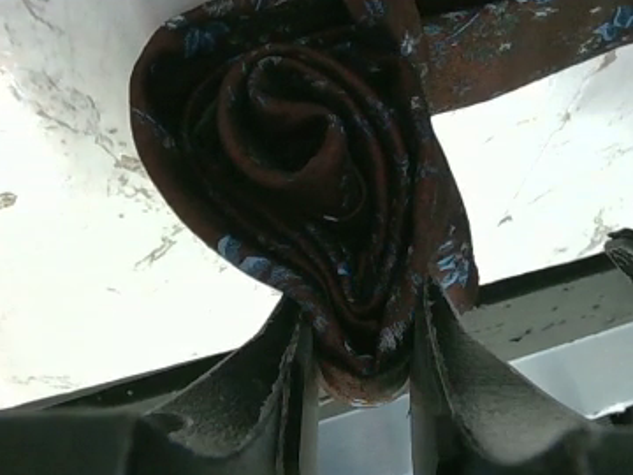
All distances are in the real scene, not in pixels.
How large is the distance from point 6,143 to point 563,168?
7.34 inches

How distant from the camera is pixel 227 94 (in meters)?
0.130

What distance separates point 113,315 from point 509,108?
0.492 feet

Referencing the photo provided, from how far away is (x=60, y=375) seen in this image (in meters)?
0.276

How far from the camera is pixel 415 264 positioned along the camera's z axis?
0.418 feet

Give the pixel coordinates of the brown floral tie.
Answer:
[312, 145]

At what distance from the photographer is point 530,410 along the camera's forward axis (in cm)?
7.6

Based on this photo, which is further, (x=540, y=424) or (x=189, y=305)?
(x=189, y=305)

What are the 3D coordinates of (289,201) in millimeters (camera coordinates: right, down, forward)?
(-5, -7, 132)

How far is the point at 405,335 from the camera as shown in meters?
0.123

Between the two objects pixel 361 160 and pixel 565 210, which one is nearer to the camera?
pixel 361 160

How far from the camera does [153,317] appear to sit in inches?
10.07

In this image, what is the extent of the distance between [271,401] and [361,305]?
1.78 inches

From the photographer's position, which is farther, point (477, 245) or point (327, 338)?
point (477, 245)

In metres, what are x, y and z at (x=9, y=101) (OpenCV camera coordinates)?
(-0.063, -0.028, 0.147)

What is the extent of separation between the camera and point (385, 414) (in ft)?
1.600

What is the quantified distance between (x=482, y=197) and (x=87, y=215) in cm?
13.8

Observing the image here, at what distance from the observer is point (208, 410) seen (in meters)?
0.080
